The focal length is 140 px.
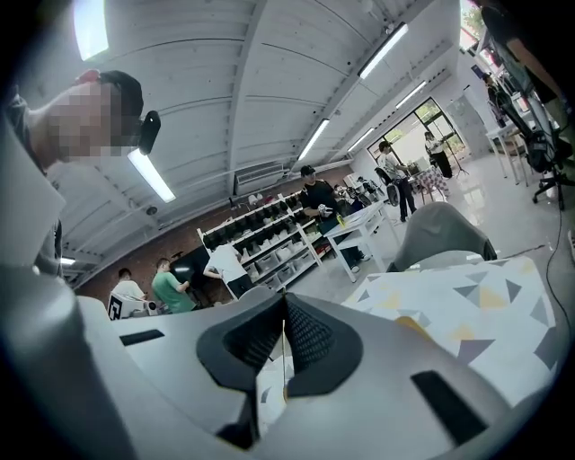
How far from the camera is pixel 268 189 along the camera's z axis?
3.84 metres

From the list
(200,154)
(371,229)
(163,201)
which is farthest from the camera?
(163,201)

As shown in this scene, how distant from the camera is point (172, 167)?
5.607 feet

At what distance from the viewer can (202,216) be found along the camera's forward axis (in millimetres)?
3032

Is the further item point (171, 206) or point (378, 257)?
point (171, 206)

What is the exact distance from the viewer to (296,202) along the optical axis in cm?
338.4

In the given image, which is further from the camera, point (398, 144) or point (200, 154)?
point (398, 144)

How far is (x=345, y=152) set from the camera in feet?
14.76

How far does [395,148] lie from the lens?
3818mm

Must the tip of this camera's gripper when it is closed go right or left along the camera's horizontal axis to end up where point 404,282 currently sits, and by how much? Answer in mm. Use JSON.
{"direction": "right", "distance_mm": 447}

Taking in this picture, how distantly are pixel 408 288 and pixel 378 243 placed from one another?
7.742 feet

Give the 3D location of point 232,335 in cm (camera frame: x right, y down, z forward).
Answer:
(-3.4, 6.6, 6.6)

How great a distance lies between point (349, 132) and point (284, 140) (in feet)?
8.17

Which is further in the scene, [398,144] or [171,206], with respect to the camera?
[398,144]

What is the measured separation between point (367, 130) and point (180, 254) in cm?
614.2

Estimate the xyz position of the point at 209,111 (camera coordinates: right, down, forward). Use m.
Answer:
(-1.026, -1.506, 1.309)

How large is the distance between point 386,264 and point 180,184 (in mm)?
3744

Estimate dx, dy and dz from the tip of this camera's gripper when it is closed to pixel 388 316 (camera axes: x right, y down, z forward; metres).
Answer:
(0.327, 0.234, 0.221)

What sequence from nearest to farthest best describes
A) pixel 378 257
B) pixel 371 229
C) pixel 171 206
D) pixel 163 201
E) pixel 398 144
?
pixel 378 257 → pixel 371 229 → pixel 163 201 → pixel 171 206 → pixel 398 144

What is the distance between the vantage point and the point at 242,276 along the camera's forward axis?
1973 millimetres

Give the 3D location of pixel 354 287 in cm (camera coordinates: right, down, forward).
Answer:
(87.4, 79.7, 160.9)

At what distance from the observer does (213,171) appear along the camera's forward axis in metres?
2.47

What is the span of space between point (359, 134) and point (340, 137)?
65.0 cm

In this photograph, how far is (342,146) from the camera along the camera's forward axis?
4.11 meters

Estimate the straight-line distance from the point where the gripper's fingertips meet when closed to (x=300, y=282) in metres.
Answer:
2.85

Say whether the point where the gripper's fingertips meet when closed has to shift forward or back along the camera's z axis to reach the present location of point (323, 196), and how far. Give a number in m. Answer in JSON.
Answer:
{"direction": "forward", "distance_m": 1.827}

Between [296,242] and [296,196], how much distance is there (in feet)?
3.78
